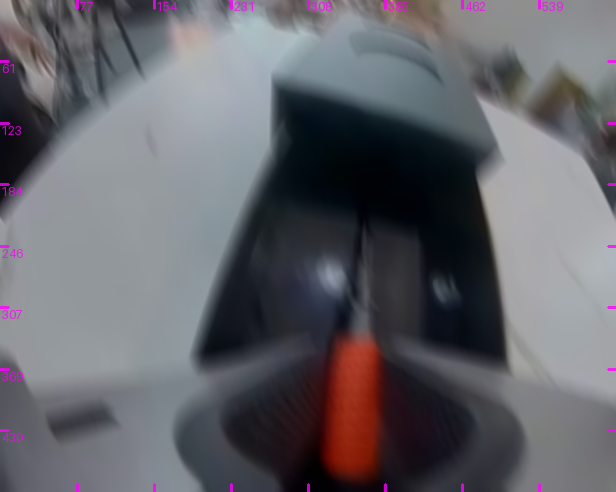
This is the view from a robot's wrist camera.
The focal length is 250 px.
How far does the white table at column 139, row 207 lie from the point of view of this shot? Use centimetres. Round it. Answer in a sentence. That's 18cm.
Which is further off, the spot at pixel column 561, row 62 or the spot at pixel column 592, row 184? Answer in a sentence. My answer is the spot at pixel column 561, row 62.
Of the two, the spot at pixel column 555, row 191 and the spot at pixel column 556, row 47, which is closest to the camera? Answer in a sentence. The spot at pixel column 555, row 191 is nearer the lens.
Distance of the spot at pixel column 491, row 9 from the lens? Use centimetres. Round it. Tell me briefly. About 148cm from the camera.
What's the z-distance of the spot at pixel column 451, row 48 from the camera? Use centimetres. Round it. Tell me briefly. Close to 202cm.
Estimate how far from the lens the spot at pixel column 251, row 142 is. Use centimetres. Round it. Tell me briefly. 22cm.
